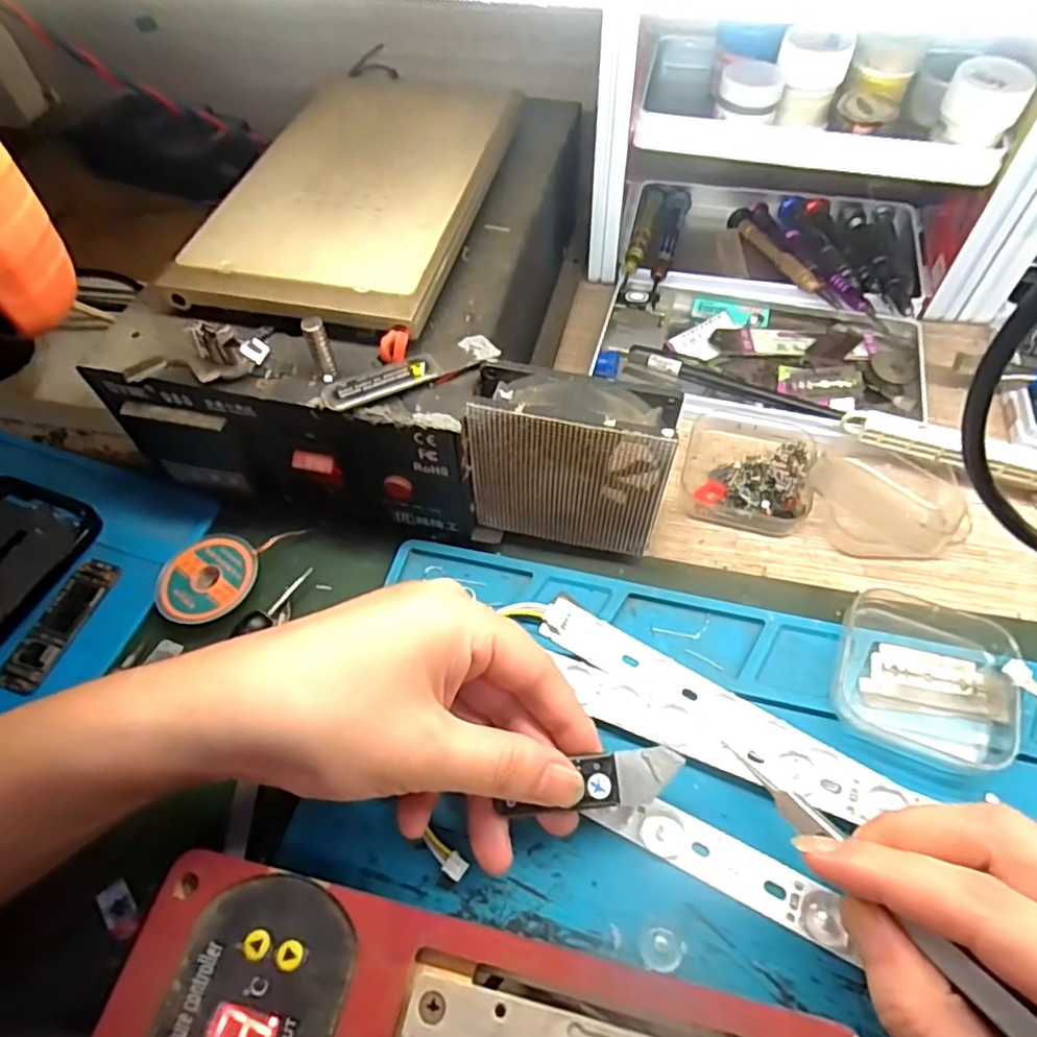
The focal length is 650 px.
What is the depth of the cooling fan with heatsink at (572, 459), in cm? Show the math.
Edge pixels: (462, 439), (669, 477)
True span ≈ 9.0 cm
Span in the image = √((669 − 462)² + (477 − 439)²) = 210 px
Distance = focal length × true span ÷ span in the image = 650 × 9.0 ÷ 210 = 27.9 cm
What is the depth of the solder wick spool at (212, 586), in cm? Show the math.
Edge pixels: (157, 581), (255, 581)
True span ≈ 4.5 cm
Span in the image = 255 − 157 = 98 px
Distance = focal length × true span ÷ span in the image = 650 × 4.5 ÷ 98 = 29.8 cm
